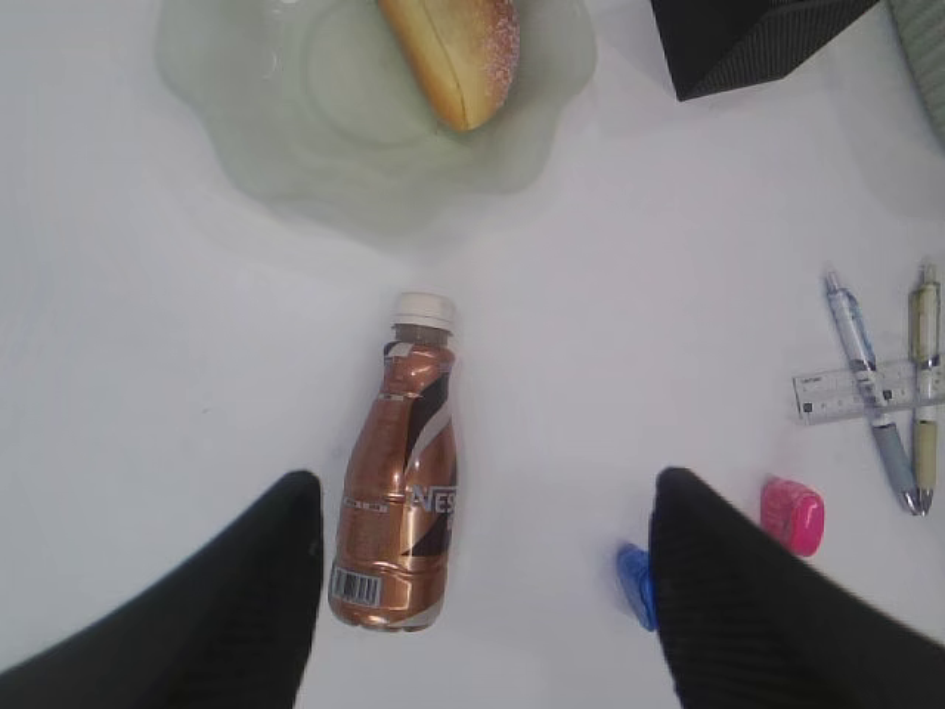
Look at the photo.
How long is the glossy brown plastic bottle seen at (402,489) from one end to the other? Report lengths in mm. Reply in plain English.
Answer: It's about 162 mm long.
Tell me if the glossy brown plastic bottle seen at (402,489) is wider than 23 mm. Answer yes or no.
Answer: Yes.
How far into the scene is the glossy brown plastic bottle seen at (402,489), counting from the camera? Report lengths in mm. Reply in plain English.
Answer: Close to 348 mm.
